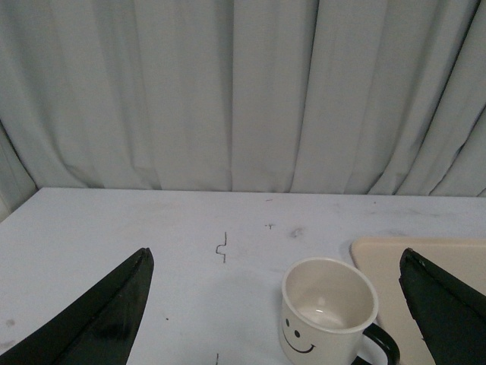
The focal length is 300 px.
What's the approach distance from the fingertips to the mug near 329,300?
The gripper's remaining advance to be level with the mug near 329,300 is 6.9 in.
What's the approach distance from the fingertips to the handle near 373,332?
The gripper's remaining advance to be level with the handle near 373,332 is 3.7 in.
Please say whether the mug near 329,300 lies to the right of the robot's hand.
Yes.
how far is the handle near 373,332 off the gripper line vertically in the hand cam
Viewed through the wrist-mounted camera, the handle near 373,332 is displaced vertically from the gripper's boresight by 7.3 in down.
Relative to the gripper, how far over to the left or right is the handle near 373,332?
The horizontal offset in the image from the tool tip to the handle near 373,332 is 4.4 in right.
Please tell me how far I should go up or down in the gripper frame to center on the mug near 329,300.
On the wrist cam picture, the mug near 329,300 is away from where the fingers aim, vertically, by 9.4 in down.
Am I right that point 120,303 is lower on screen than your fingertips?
Yes.
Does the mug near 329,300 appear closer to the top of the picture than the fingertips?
No.
